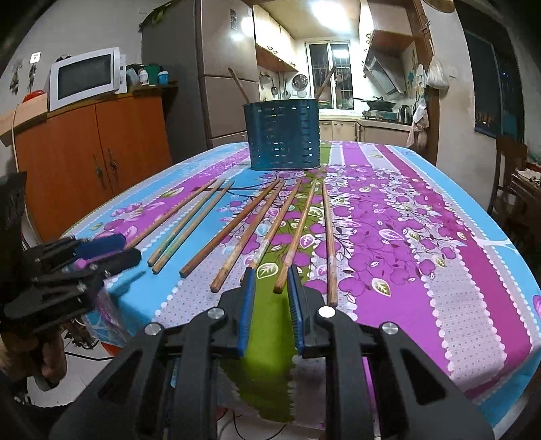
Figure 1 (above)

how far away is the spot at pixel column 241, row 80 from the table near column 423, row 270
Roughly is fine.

Around 1345 mm

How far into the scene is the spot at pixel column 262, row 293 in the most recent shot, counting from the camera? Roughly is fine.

Around 144 mm

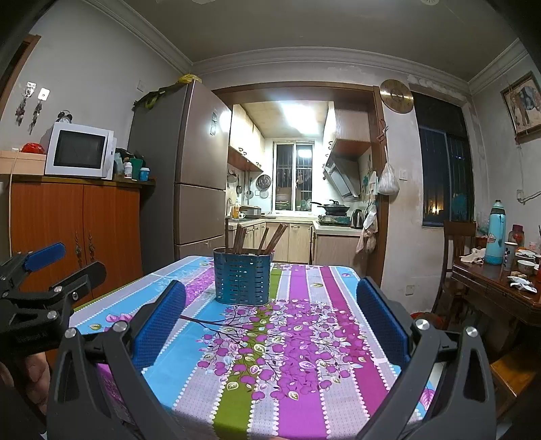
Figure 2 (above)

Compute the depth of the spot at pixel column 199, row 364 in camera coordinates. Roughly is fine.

Around 276 mm

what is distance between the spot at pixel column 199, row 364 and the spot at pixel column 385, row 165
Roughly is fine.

Around 1743 mm

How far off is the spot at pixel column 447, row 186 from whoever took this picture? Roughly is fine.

Around 1446 mm

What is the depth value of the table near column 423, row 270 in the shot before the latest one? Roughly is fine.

Around 138 mm

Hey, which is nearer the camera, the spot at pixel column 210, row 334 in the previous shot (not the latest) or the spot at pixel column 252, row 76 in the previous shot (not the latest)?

The spot at pixel column 210, row 334 in the previous shot (not the latest)

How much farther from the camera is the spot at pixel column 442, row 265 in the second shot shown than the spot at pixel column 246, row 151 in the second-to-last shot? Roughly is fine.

792 mm

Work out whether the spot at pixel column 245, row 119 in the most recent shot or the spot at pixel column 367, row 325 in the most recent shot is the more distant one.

The spot at pixel column 245, row 119 in the most recent shot

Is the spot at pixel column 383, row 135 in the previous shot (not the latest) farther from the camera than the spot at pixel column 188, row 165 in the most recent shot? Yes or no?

Yes

